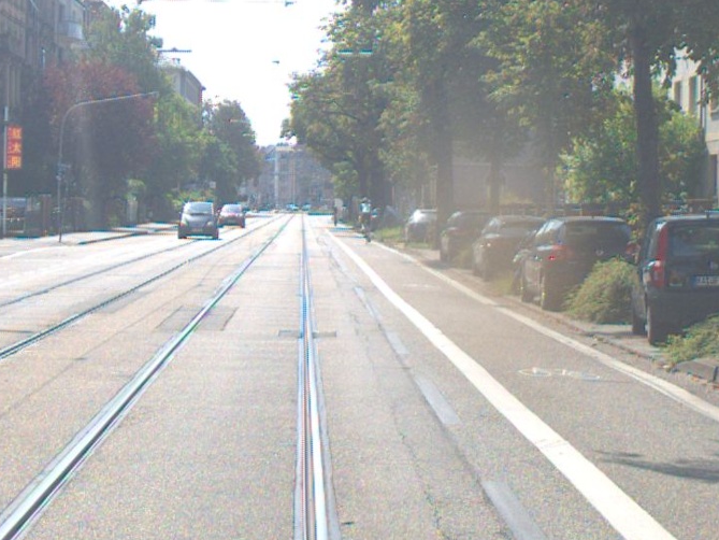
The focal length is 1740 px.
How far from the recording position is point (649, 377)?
17.2 metres

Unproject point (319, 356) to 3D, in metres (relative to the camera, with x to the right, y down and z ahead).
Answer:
(-0.41, 0.84, 17.86)

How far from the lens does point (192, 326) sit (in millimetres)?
21998

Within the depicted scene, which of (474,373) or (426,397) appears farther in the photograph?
(474,373)

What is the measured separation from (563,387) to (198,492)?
682 centimetres

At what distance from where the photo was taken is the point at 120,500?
30.1 ft

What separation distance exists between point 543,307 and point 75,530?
21786mm

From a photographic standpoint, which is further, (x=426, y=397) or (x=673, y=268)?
(x=673, y=268)

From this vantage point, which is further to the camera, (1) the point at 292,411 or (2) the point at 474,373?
(2) the point at 474,373

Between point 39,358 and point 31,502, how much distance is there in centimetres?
794

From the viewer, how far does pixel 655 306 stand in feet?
70.2

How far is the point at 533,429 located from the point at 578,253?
54.0 ft

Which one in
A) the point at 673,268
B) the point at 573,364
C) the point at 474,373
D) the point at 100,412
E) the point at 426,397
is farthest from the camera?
the point at 673,268

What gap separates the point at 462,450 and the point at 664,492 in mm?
1721

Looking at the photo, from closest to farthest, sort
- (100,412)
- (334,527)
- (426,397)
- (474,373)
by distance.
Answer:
(334,527)
(100,412)
(426,397)
(474,373)

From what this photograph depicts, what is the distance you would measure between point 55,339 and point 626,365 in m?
6.23

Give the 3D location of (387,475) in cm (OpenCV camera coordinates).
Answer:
(16, 115, 1024)

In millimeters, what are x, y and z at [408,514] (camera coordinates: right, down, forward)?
(251, 1193, 8992)

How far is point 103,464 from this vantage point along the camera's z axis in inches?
415

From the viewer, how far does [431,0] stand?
1807 inches

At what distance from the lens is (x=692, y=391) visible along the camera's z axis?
15973 millimetres

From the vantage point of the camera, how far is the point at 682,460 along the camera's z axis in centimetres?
1130

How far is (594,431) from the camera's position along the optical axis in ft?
41.1
